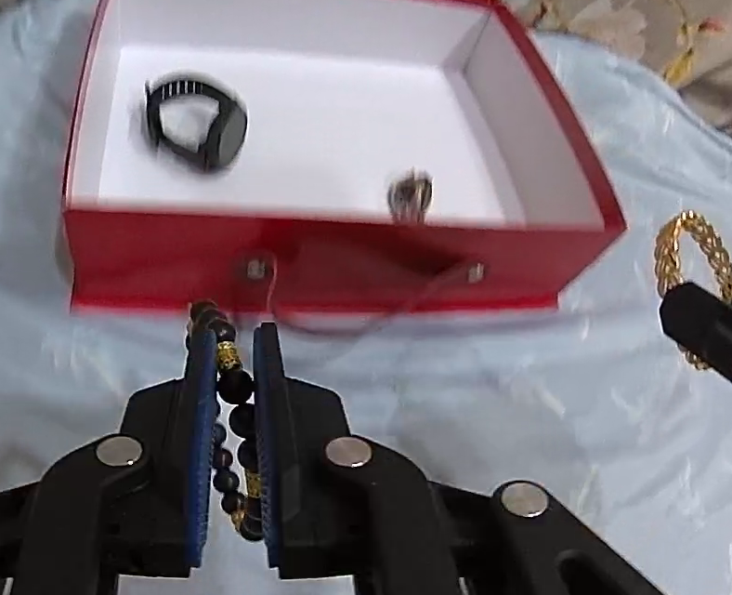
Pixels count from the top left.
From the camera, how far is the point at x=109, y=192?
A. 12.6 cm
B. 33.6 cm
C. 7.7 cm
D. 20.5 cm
B

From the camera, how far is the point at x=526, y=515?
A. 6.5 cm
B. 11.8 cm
A

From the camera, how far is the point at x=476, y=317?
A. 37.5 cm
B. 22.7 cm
A

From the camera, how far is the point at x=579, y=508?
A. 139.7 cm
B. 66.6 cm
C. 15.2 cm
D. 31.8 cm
D

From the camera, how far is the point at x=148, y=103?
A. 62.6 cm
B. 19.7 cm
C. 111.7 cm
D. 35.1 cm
D

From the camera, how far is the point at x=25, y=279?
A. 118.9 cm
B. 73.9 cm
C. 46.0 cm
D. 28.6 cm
D

